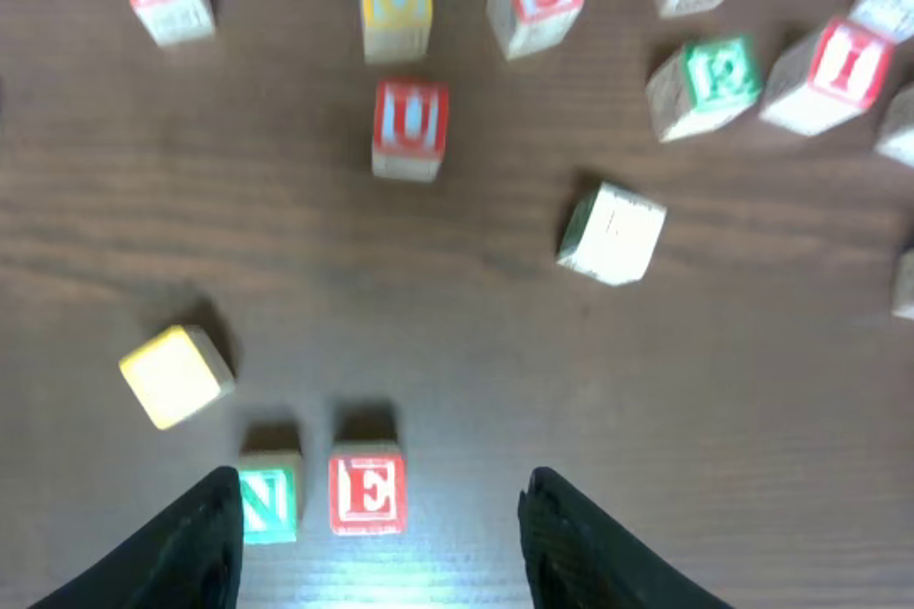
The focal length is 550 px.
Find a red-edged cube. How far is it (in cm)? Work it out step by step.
Pixel: (413, 102)
Edge pixels: (374, 127), (446, 134)
Size in pixels = √((446 − 374)² + (134 − 127)²) = 72 px
True size ≈ 3.0 cm
Depth = focal length × true size / size in pixels = 550 × 3.0 / 72 = 22.9 cm
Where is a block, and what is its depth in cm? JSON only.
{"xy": [826, 76], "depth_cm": 23.3}
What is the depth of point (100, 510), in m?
0.247
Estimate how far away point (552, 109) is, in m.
0.264
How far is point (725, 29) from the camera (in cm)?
26.8
